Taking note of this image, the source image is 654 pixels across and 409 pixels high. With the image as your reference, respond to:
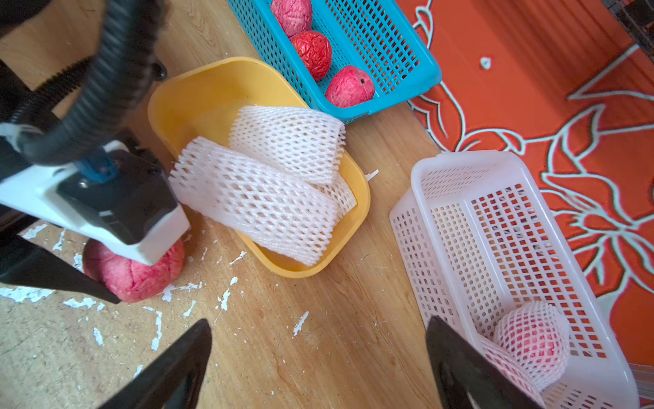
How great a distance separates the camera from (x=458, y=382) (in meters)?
0.079

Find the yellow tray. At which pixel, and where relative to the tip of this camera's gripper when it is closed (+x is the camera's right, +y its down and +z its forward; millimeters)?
[177, 103], offset (-162, -153, 165)

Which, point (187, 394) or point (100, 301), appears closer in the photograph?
point (187, 394)

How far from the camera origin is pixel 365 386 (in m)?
0.275

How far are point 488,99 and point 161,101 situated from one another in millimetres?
510

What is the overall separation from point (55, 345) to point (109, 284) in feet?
0.263

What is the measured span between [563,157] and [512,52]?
181mm

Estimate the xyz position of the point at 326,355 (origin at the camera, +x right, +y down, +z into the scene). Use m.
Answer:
(0.007, 0.172, 0.270)

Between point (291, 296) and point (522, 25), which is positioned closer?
point (291, 296)

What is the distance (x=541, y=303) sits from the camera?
0.353m

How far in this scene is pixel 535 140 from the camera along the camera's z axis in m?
0.391

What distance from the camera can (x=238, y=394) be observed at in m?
0.227

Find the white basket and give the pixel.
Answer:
(418, 169)

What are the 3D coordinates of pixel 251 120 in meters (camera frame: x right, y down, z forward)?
(-0.082, -0.087, 0.273)

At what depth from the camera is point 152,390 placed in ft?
0.212

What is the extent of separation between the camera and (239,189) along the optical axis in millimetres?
201

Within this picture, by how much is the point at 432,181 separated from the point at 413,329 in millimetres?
200

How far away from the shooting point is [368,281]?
0.323m
